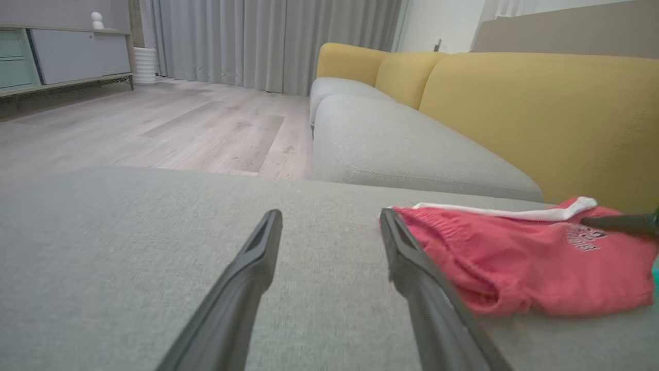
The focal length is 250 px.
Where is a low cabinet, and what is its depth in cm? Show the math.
Position in the image: (62, 57)
Endpoints: (67, 28), (67, 85)
Span in the image = 85 - 28 = 57 px
Physical span ≈ 37.3 cm
Depth = focal length · physical span / span in the image = 250 · 37.3 / 57 = 163.6 cm
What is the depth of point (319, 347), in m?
0.15
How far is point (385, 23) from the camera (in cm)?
318.1
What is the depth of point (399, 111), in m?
1.13
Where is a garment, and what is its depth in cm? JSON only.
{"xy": [520, 257], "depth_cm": 21.1}
